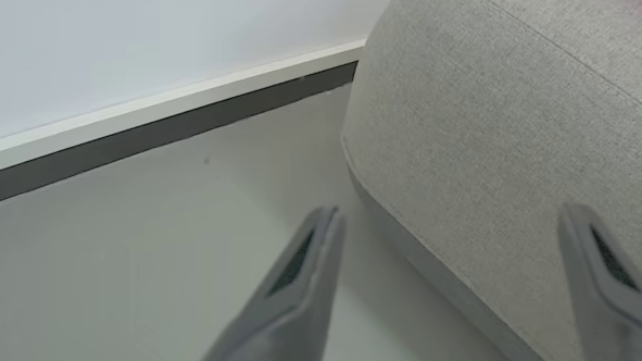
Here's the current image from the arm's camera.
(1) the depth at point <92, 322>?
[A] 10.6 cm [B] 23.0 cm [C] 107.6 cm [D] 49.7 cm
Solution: [D]
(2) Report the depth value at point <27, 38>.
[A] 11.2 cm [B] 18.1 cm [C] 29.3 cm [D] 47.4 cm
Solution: [D]
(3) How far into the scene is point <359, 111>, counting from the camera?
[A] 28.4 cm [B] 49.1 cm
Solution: [B]
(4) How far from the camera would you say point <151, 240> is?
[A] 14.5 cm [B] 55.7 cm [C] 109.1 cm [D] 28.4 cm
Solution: [B]
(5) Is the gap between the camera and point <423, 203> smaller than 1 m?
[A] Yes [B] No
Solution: [A]
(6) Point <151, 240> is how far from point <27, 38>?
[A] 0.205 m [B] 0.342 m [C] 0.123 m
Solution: [A]
